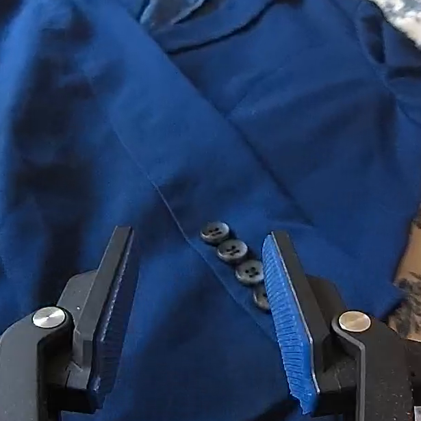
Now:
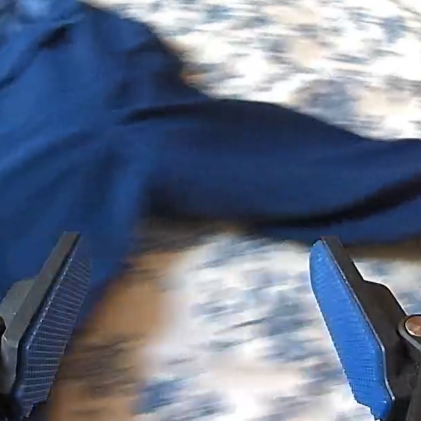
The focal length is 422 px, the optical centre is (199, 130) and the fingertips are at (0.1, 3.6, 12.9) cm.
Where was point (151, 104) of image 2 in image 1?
[411, 63]
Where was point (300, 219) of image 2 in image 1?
out of view
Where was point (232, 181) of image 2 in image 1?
out of view
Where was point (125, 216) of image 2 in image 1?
[415, 159]
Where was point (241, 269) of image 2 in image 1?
out of view
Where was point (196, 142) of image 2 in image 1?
out of view
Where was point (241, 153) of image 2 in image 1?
out of view
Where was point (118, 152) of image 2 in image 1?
[398, 99]
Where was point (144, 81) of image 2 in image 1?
[393, 44]
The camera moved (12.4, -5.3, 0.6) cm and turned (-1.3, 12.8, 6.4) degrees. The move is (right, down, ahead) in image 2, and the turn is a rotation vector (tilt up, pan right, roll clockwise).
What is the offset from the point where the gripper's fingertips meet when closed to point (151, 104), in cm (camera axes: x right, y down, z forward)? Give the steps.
Same point in image 1: (411, 63)
Lens distortion: too large to triangulate
Depth ≈ 31.6 cm
Right of the camera = (x - centre x) * depth / focal length = (151 - 199) * 31.6 / 422 = -3.6 cm
Down from the camera = (y - centre y) * depth / focal length = (104 - 130) * 31.6 / 422 = -1.9 cm
Offset = (right, down, depth) - fingertips = (-3.6, -1.9, 31.6) - (0.1, 3.6, 12.9) = (-3.7, -5.5, 18.7) cm
Between the fingers? no
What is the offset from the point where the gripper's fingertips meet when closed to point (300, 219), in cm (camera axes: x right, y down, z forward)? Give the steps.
Same point in image 1: out of view, so can't triangulate
Depth ≈ 26.7 cm
Right of the camera ≈ 6.6 cm
Down from the camera ≈ 5.8 cm
Offset = (right, down, depth) - fingertips = (6.6, 5.8, 26.7) - (0.1, 3.6, 12.9) = (6.5, 2.2, 13.8) cm
Between the fingers? no
